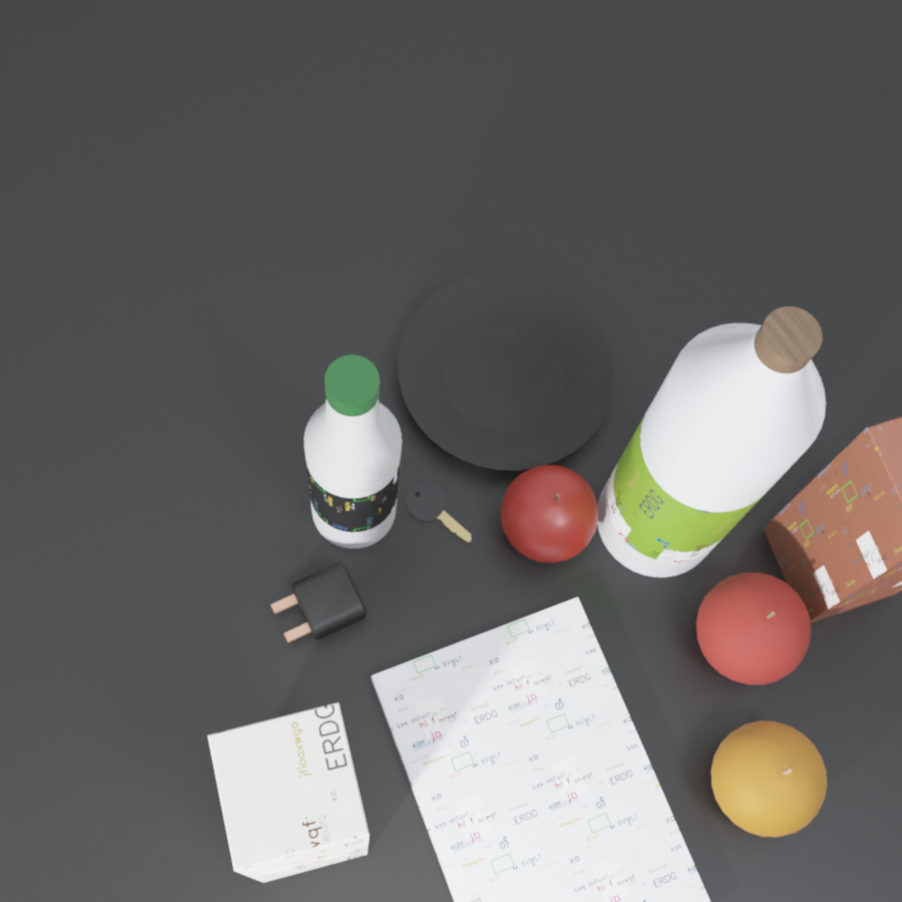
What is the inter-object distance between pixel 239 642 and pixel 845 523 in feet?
1.342

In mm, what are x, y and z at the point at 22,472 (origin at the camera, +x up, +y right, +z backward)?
(-15, -305, -905)

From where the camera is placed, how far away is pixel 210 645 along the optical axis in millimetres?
872

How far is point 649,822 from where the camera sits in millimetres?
838

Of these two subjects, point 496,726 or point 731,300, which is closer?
point 496,726

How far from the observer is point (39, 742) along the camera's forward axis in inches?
33.14

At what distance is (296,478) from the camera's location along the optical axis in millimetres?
917

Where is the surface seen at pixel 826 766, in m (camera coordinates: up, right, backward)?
(-0.216, 0.257, -0.871)

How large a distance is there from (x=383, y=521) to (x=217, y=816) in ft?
0.728

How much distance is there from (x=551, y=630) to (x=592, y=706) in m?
0.058

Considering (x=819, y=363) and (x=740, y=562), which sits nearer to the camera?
(x=740, y=562)

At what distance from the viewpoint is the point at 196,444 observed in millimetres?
921

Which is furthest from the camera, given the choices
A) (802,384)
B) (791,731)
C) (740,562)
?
(740,562)

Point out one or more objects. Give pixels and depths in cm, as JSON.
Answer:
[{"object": "key", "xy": [433, 509], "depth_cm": 91.2}]

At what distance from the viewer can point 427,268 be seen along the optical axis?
0.983m

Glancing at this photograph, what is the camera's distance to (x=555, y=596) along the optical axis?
90.0cm

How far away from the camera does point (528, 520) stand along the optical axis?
859mm

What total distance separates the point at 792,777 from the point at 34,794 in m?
0.487
